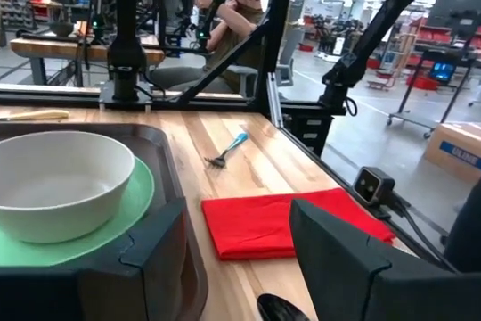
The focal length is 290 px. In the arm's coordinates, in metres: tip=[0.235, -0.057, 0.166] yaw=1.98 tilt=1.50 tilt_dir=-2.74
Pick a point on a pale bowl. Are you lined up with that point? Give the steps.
Pale bowl: at (45, 182)
Spot straight below the gripper: below the image
Gap right in the image ≈ -0.229 m
Gap up in the image ≈ 0.249 m
Image right, in the arm's axes = (cos(yaw), sin(yaw)) = (cos(1.98), sin(1.98)) = (-0.398, 0.917)
Image up, in the arm's axes = (-sin(yaw), cos(yaw)) = (-0.917, -0.398)
Move = gap right × image right + gap up × image up = -0.229 × (-0.398, 0.917) + 0.249 × (-0.917, -0.398) = (-0.137, -0.309) m
Target = tip + move = (0.235, -0.057) + (-0.137, -0.309) = (0.098, -0.366) m
Distance to move = √((-0.137)² + (-0.309)²) = 0.338 m
Lined up (within 0.02 m)? 0.338 ≥ 0.02, so no
